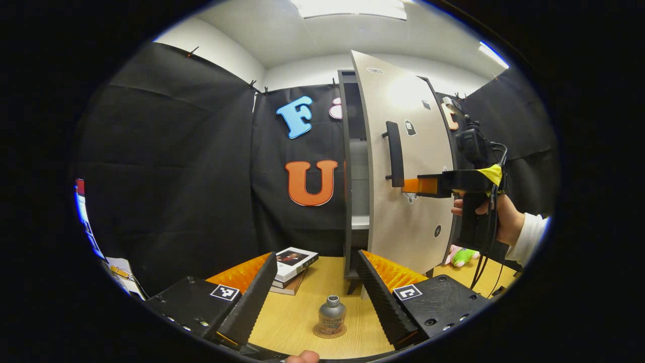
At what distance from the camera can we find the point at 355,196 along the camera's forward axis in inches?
18.27

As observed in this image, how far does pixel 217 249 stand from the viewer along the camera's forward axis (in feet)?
2.208

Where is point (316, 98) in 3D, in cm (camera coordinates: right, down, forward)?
(-3.5, -67.5, 99.3)

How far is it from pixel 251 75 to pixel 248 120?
1.196 meters

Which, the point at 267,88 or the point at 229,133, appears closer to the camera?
the point at 229,133

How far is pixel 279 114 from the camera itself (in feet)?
3.272

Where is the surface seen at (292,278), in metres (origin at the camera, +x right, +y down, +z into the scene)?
(-0.115, 0.418, 0.518)

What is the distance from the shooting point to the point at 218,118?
72.1 cm

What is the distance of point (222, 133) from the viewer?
0.761 meters

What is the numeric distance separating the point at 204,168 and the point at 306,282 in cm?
79.2

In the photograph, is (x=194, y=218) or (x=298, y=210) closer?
(x=194, y=218)

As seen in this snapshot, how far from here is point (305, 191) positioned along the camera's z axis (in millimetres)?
890

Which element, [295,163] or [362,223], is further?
[295,163]

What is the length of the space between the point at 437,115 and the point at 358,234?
1.648 ft

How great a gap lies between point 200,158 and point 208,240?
48.8cm

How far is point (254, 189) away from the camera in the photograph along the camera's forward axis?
0.929 meters

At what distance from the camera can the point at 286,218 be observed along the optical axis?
0.900 m
